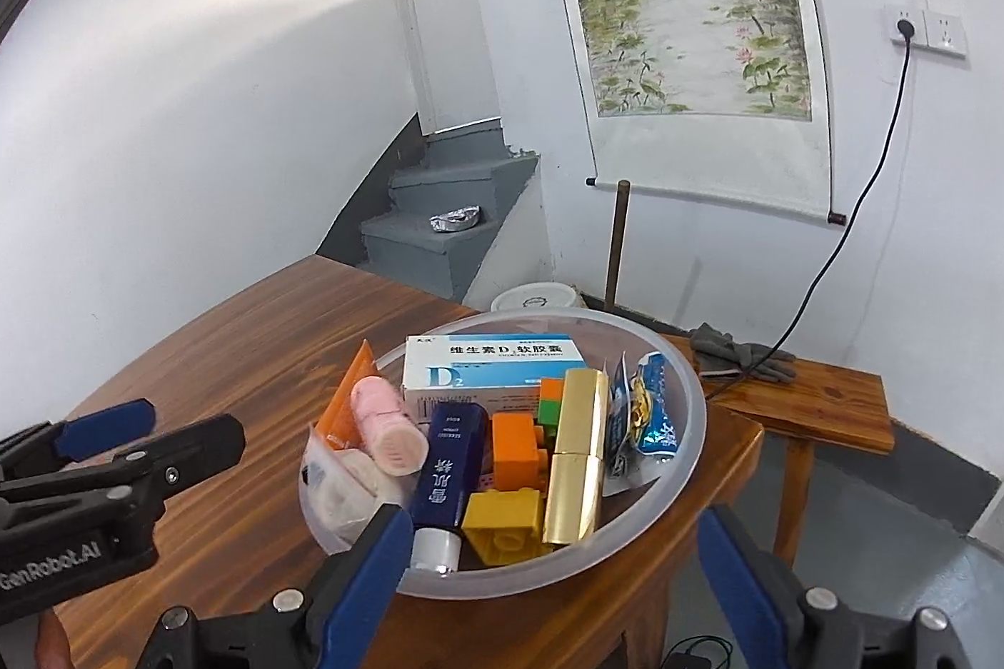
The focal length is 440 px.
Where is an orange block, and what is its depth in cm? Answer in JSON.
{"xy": [515, 452], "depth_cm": 18.6}
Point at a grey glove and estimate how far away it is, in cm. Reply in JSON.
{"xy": [741, 351], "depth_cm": 76.9}
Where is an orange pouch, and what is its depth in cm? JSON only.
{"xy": [345, 405], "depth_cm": 22.3}
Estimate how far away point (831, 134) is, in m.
0.675
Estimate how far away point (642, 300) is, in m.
1.403
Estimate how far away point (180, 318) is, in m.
1.408
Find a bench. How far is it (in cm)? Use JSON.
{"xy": [834, 413], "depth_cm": 67.0}
